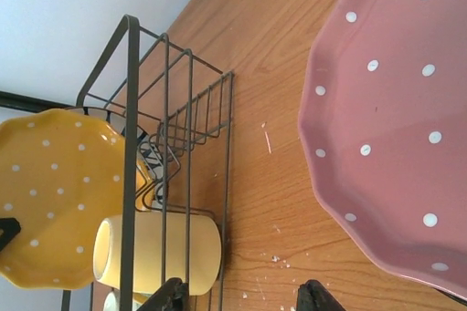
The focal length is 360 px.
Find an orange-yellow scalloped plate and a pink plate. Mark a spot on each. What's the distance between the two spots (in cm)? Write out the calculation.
Orange-yellow scalloped plate: at (47, 170), depth ≈ 39.0 cm
Pink plate: at (415, 119), depth ≈ 18.3 cm
Offset across the image ≈ 30.2 cm
Depth offset = 39.0 - 18.3 = 20.7 cm
Distance = sqrt(offset across the image^2 + depth offset^2) = sqrt(30.2^2 + 20.7^2) = 36.6 cm
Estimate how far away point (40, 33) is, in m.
0.61
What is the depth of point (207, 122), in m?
0.44
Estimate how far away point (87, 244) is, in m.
0.39
